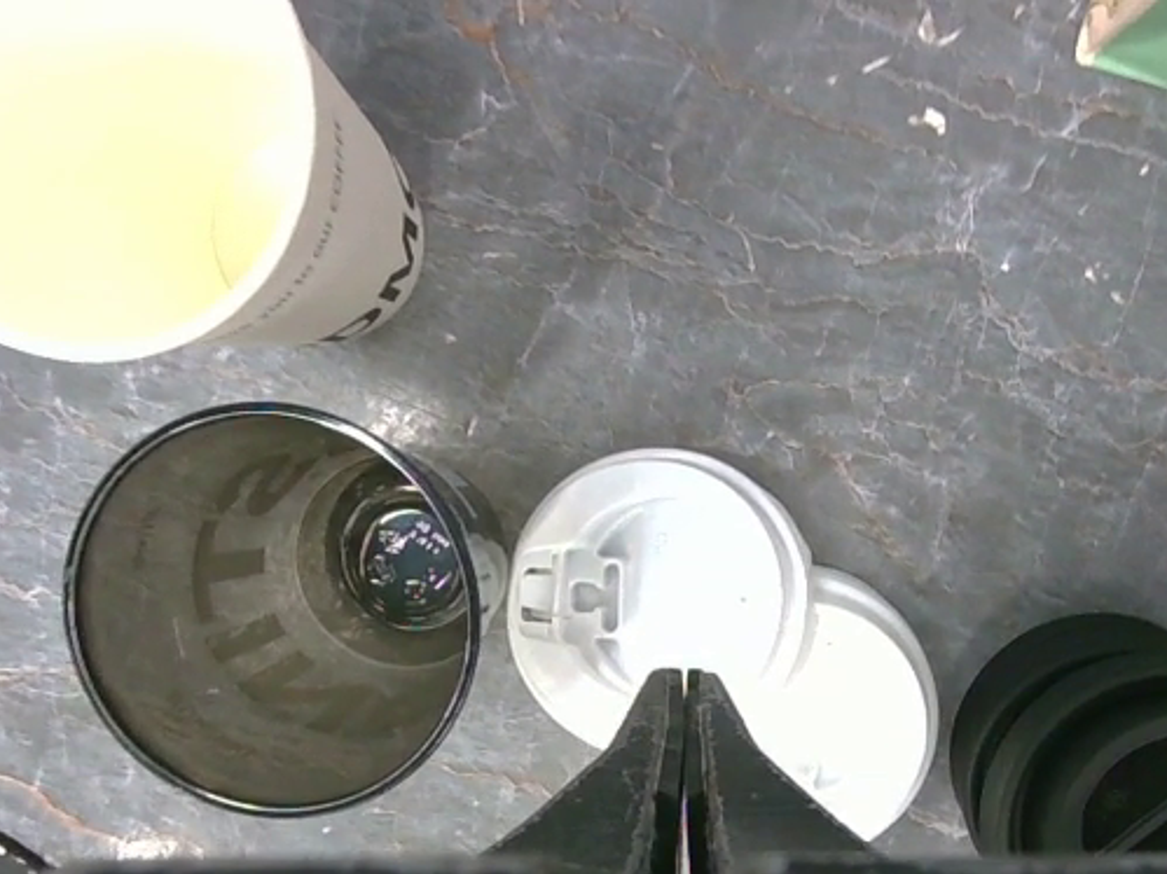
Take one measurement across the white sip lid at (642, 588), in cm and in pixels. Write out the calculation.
Physical size ≈ 8.7 cm
Edges: (511, 636), (799, 533)
Size in pixels = sqrt((799 - 511)^2 + (636 - 533)^2) = 306 px
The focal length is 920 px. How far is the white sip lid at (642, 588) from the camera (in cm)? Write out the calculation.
Depth = focal length * physical size / size in pixels = 920 * 8.7 / 306 = 26.2 cm
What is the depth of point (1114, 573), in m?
0.28
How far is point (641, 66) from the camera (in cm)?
26.4
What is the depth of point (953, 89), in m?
0.26
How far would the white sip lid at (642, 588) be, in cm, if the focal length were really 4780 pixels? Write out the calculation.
Depth = focal length * physical size / size in pixels = 4780 * 8.7 / 306 = 135.9 cm
